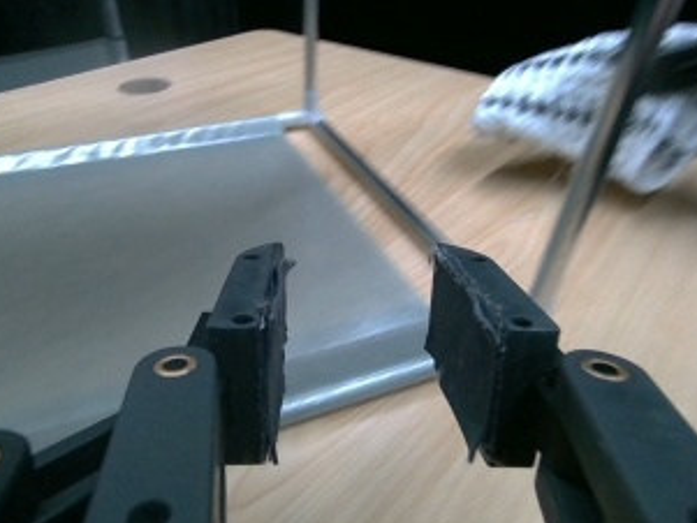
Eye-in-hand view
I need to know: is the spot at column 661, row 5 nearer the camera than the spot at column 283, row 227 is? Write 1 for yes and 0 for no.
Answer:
1
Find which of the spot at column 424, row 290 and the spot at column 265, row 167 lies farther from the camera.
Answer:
The spot at column 265, row 167 is the more distant one.
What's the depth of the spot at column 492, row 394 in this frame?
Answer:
Depth: 7.8 centimeters.
